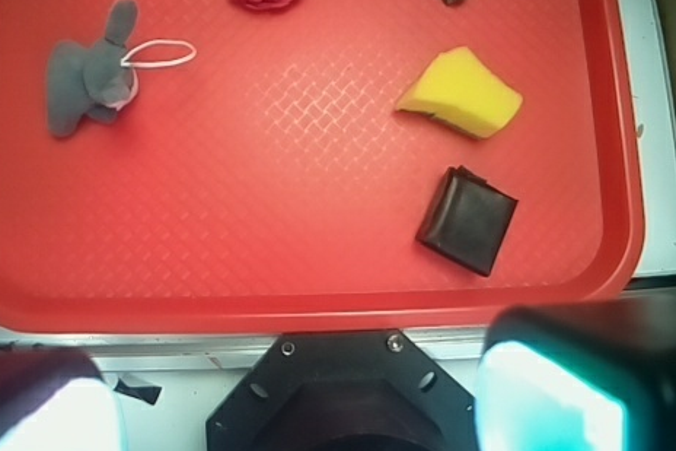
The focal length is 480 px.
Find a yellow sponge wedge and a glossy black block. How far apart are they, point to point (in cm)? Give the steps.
Yellow sponge wedge: at (461, 98), depth ≈ 27.1 cm
Glossy black block: at (466, 219), depth ≈ 27.1 cm
Offset across the image ≈ 6.9 cm
Depth offset = 27.1 - 27.1 = 0.0 cm
Distance = √(offset across the image² + depth offset²) = √(6.9² + 0.0²) = 6.9 cm
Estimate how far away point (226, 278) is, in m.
0.286
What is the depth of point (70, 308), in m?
0.276
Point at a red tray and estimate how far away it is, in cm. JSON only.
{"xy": [297, 248], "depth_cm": 28.8}
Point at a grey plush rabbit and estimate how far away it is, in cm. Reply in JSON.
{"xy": [91, 82], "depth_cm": 26.4}
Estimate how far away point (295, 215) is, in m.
0.290
